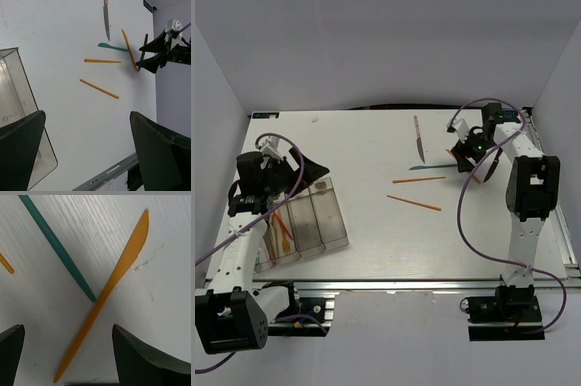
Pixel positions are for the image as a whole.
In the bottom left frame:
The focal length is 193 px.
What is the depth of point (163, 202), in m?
0.15
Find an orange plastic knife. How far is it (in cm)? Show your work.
Location: (115, 280)
Edges: (65, 370), (148, 219)
Size in pixels = sqrt((148 - 65)^2 + (370 - 219)^2) = 172 px
True size: about 16.6 cm
Depth = focal length * true size / size in pixels = 193 * 16.6 / 172 = 18.6 cm
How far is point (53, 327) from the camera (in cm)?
19.3
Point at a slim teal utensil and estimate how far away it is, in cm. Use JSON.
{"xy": [56, 246], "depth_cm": 16.7}
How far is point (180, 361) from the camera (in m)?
0.08
